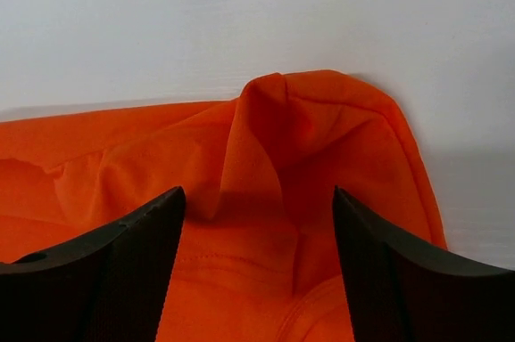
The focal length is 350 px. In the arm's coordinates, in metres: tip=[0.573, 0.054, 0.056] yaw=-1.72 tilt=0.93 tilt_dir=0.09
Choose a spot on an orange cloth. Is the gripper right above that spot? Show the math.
Orange cloth: pixel (258, 159)
Going straight down, the gripper lands at: (257, 195)
Error right in the picture ≈ 0.002 m
Error up in the picture ≈ 0.014 m
Picture right, in the arm's axes = (cos(yaw), sin(yaw)) = (cos(-1.72), sin(-1.72)) = (-0.149, -0.989)
Picture up, in the arm's axes = (-sin(yaw), cos(yaw)) = (0.989, -0.149)
Move = error right × picture right + error up × picture up = 0.002 × (-0.149, -0.989) + 0.014 × (0.989, -0.149) = (0.014, -0.004) m
Goal = tip + move = (0.573, 0.054) + (0.014, -0.004) = (0.587, 0.050) m
Length of the move = √(0.014² + (-0.004)²) = 0.015 m
Lined up (within 0.02 m)? 0.015 < 0.02, so yes
